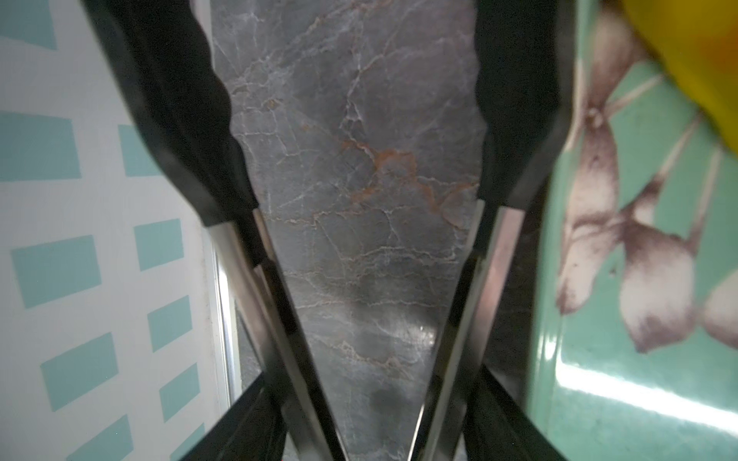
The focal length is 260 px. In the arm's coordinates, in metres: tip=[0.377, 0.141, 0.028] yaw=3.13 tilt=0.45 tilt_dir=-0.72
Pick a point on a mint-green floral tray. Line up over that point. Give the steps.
Mint-green floral tray: pixel (639, 398)
Where the gripper would land: (388, 338)
Gap right in the picture ≈ 0.084 m
Gap up in the picture ≈ 0.002 m
Picture right, in the arm's axes = (cos(yaw), sin(yaw)) = (cos(3.13), sin(3.13)) = (-1.000, 0.012)
Picture up, in the arm's axes = (-sin(yaw), cos(yaw)) = (-0.012, -1.000)
Move = gap right × picture right + gap up × picture up = 0.084 × (-1.000, 0.012) + 0.002 × (-0.012, -1.000) = (-0.084, -0.001) m
Target = tip + move = (0.377, 0.141) + (-0.084, -0.001) = (0.293, 0.140) m
Distance to move = √((-0.084)² + (-0.001)²) = 0.084 m
Already lined up (within 0.02 m)? 0.084 ≥ 0.02, so no
